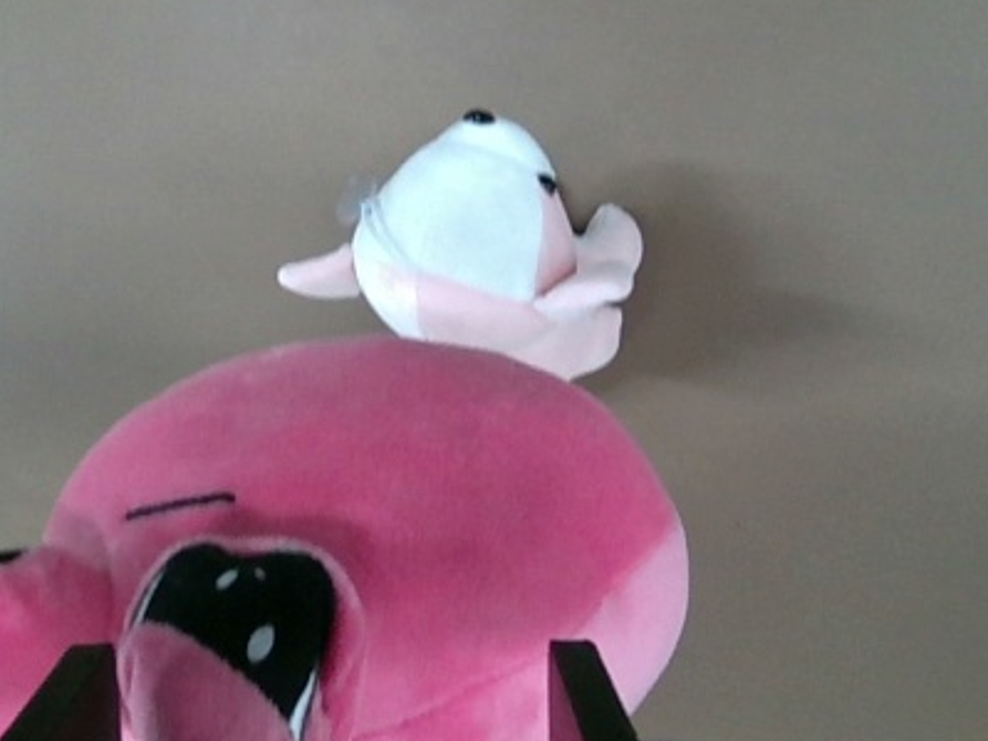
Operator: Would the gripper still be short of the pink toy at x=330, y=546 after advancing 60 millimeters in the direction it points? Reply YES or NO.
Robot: NO
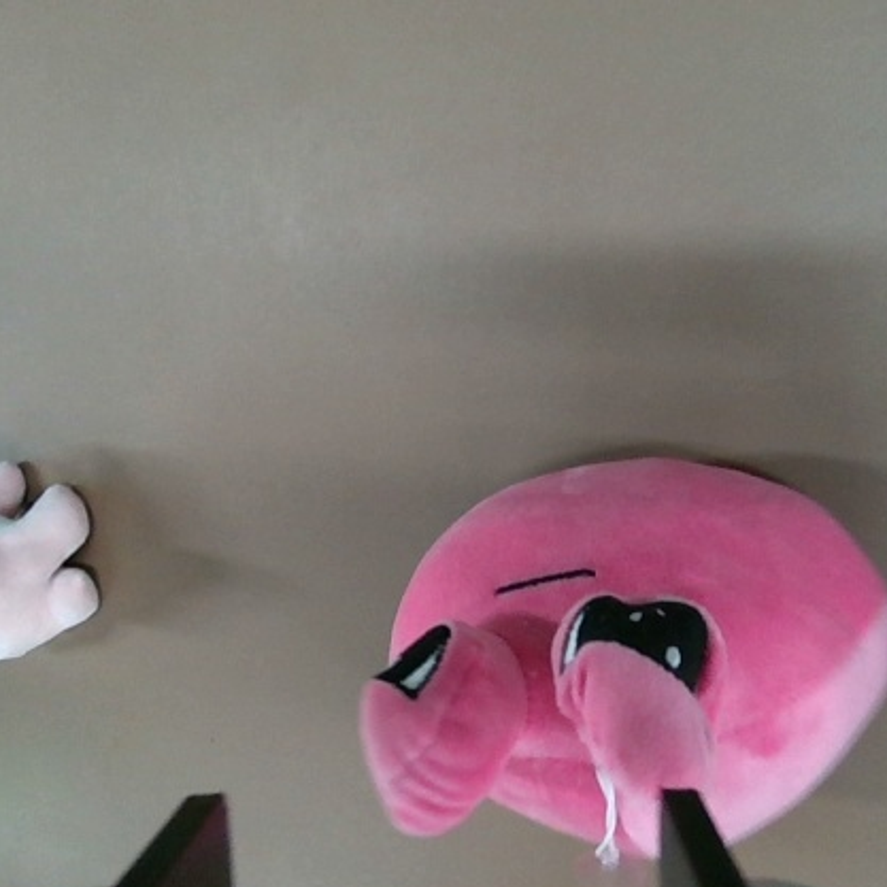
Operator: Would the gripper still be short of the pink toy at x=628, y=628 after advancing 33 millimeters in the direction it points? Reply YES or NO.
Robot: YES
